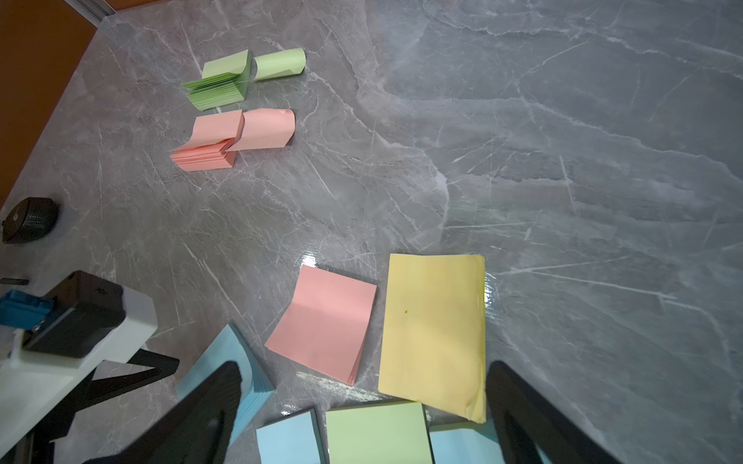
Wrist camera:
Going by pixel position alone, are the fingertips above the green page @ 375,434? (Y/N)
Y
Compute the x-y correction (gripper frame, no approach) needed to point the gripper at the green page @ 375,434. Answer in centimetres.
0.8 centimetres to the right / 12.8 centimetres down
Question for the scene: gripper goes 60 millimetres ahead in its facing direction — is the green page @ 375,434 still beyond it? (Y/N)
N
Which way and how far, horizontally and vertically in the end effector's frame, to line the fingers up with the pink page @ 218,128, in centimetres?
19.5 centimetres to the left / 4.3 centimetres up
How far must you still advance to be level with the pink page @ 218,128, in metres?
approx. 0.298 metres
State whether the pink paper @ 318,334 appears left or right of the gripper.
left
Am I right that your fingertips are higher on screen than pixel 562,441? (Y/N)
Y
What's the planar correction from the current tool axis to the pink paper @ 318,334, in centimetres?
4.0 centimetres to the left / 8.8 centimetres down
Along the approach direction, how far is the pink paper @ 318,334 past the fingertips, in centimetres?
approx. 9.8 centimetres
